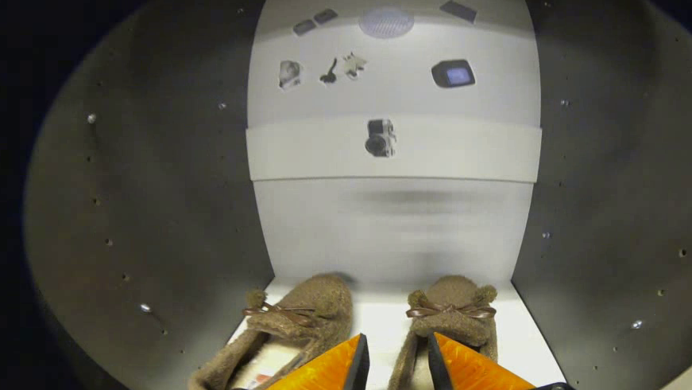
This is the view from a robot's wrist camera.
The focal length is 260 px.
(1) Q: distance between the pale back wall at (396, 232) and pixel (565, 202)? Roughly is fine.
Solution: 18 centimeters
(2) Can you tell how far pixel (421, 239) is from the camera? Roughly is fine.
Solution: 28 centimeters
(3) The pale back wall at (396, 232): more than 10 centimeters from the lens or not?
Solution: yes
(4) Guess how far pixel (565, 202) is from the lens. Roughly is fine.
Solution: 17 centimeters
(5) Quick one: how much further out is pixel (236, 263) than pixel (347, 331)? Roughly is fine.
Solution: 5 centimeters
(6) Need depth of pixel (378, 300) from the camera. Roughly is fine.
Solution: 28 centimeters
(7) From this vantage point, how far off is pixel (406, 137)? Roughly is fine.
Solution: 25 centimeters
